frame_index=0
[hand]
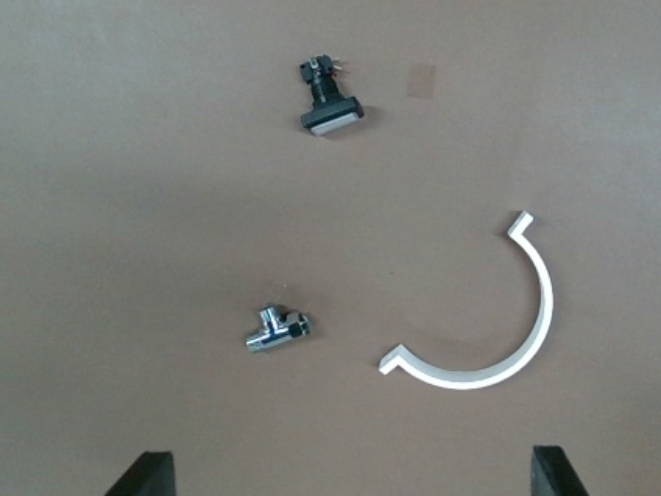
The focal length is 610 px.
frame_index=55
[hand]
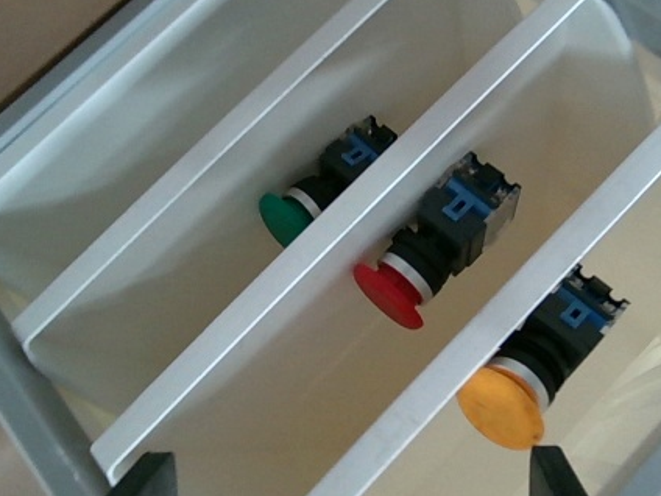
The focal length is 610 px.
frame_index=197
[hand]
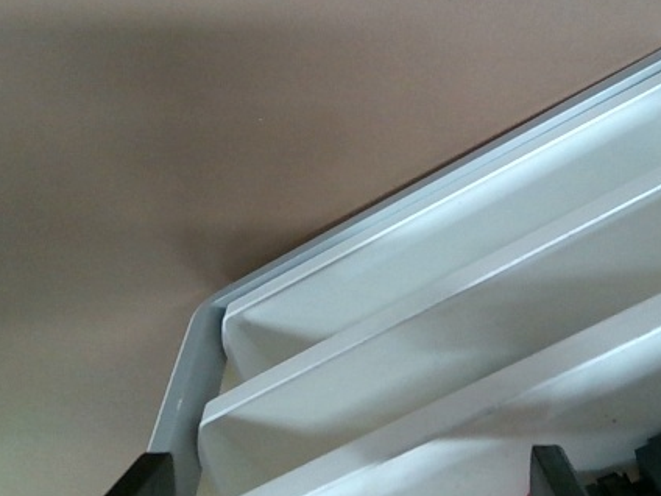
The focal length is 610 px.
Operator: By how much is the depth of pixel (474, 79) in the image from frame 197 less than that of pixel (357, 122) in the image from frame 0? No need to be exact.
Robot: 26 centimeters
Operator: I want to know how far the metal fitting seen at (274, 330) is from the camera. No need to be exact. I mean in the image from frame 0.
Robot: 56 centimeters
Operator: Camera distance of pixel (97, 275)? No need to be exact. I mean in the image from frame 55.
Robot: 26 centimeters
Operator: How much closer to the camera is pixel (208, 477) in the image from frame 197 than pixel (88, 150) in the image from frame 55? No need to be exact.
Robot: 6 centimeters
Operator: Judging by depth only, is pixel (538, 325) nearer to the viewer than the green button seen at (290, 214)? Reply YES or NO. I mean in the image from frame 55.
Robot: YES
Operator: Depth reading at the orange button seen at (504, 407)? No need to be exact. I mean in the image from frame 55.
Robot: 24 centimeters
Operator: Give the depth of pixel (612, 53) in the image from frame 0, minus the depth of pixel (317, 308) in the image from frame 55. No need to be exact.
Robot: 23 centimeters
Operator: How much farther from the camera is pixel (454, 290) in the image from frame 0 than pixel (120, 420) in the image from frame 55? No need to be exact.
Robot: 32 centimeters
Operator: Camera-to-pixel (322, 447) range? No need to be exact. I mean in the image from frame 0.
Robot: 59 centimeters
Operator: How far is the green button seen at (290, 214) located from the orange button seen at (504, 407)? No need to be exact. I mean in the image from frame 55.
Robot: 13 centimeters
